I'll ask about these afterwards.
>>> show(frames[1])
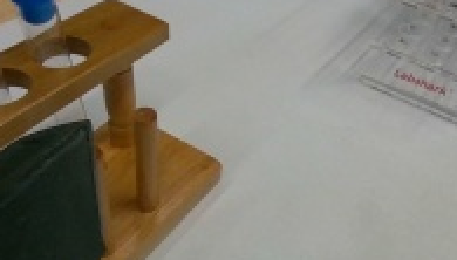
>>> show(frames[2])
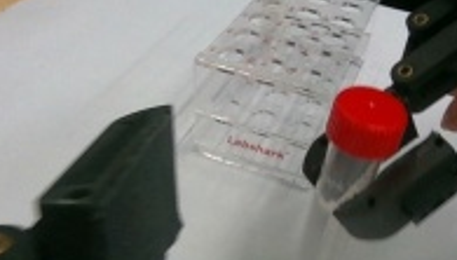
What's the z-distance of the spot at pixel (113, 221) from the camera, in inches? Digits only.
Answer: 3.0
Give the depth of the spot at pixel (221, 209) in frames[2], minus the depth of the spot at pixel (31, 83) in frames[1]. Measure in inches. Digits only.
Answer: 4.1
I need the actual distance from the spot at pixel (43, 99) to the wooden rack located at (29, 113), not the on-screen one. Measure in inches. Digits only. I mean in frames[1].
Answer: 0.3
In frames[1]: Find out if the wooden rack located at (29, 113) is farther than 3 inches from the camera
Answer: yep
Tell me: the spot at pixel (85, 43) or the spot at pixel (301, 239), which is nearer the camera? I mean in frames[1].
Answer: spot at pixel (85, 43)
